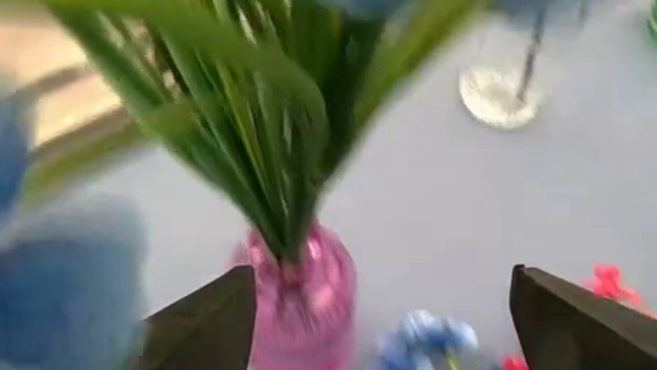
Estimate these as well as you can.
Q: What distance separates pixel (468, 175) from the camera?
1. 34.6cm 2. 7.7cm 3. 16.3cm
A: 1.
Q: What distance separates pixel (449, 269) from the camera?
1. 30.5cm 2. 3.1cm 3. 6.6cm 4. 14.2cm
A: 1.
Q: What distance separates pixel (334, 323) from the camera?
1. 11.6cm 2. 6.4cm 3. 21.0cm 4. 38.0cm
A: 3.
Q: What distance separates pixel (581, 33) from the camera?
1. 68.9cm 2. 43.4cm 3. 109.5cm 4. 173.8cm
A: 2.
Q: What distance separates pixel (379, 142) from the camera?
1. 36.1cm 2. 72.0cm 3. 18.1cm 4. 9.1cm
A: 1.
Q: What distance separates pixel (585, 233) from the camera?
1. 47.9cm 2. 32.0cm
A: 2.
